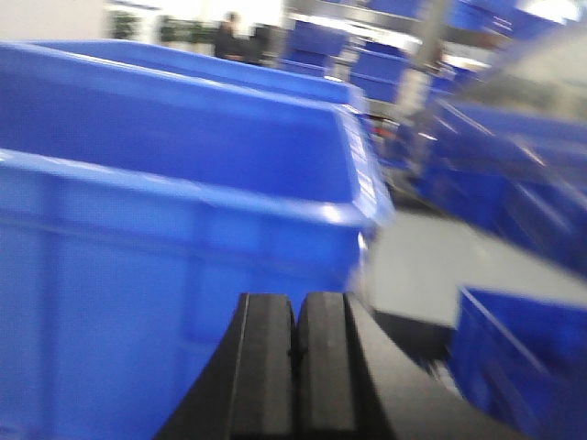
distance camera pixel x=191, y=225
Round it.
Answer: 19 centimetres
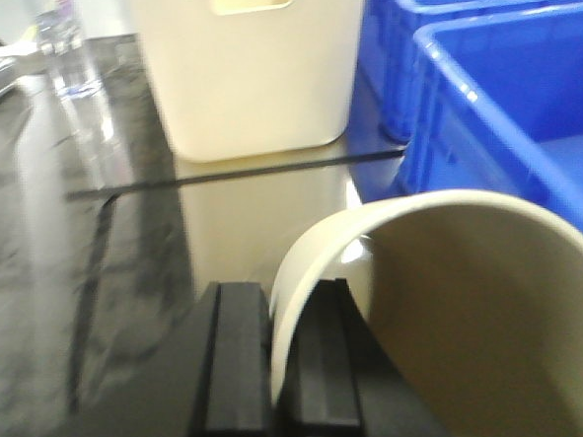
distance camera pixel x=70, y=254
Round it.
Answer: 49 centimetres
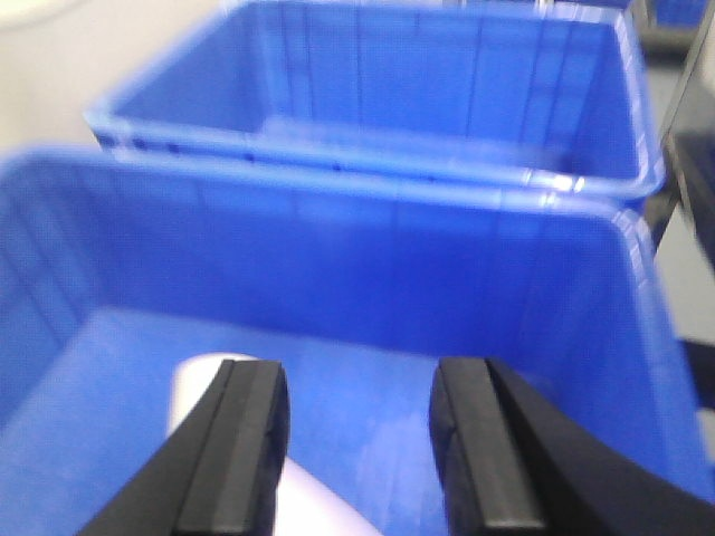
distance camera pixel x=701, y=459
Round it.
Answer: 22 centimetres
